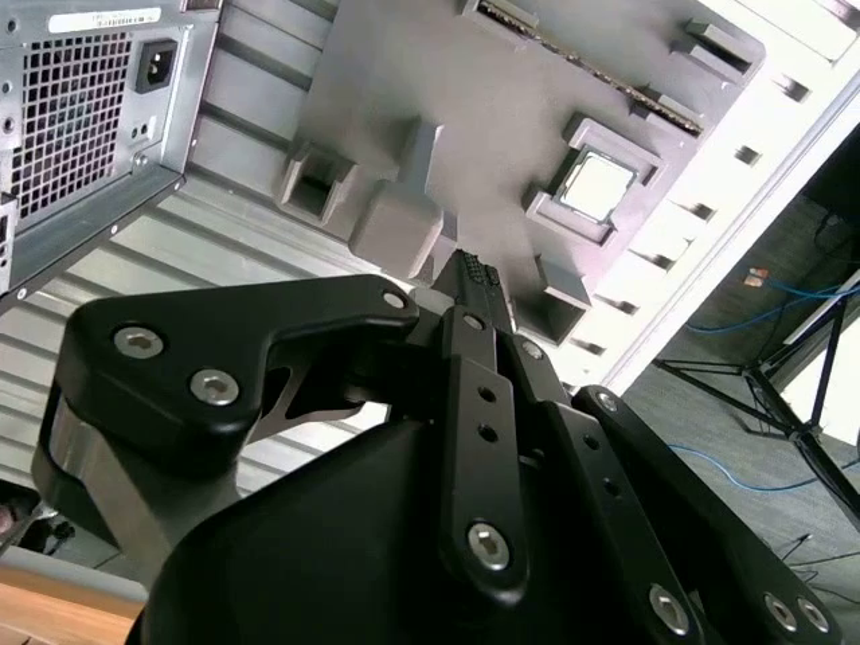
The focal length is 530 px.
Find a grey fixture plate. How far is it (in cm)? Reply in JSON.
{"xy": [401, 61], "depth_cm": 29.5}
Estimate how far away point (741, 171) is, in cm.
32.5
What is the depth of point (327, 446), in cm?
46.2
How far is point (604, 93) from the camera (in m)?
0.299
